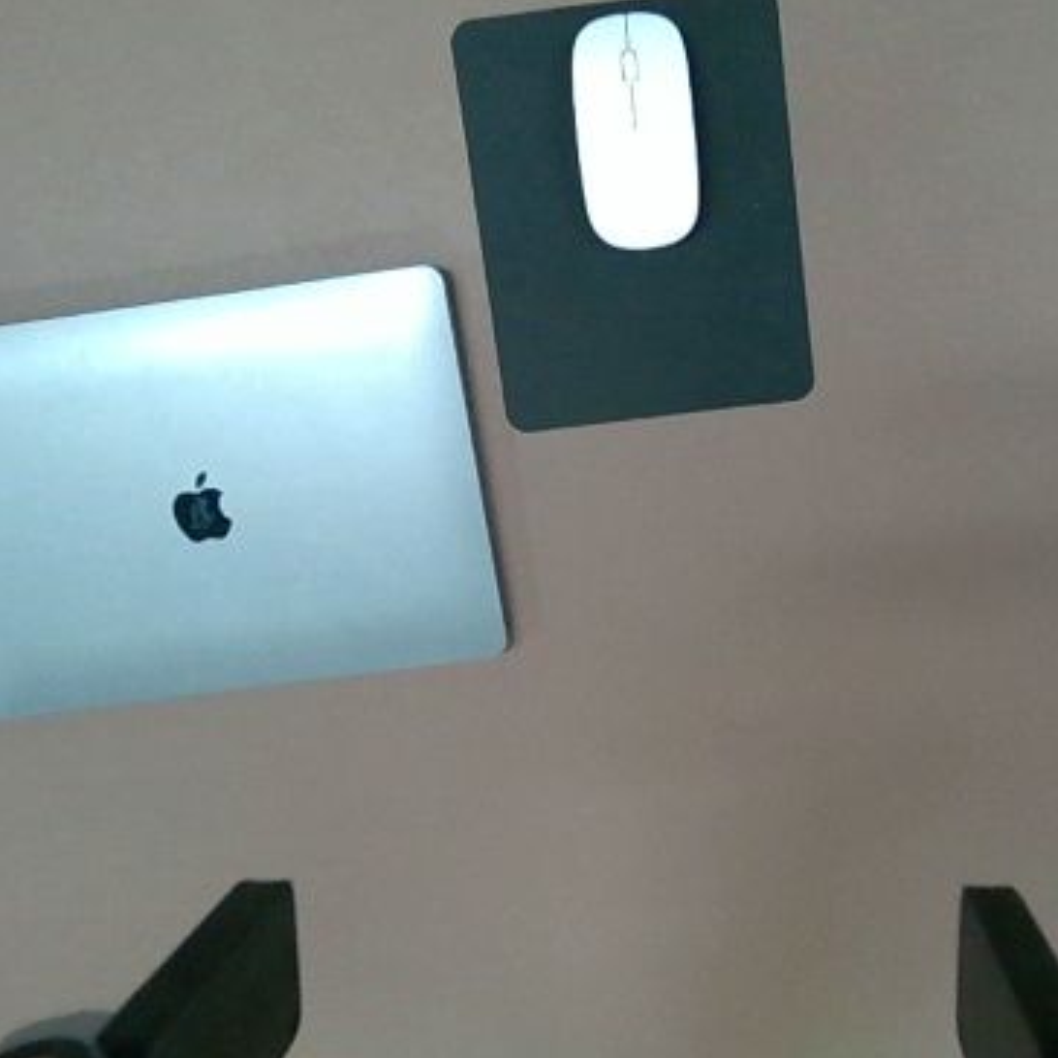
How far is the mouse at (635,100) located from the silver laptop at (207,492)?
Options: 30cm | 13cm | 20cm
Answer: 30cm
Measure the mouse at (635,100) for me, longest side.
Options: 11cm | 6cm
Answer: 11cm
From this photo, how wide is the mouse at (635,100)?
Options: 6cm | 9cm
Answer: 6cm
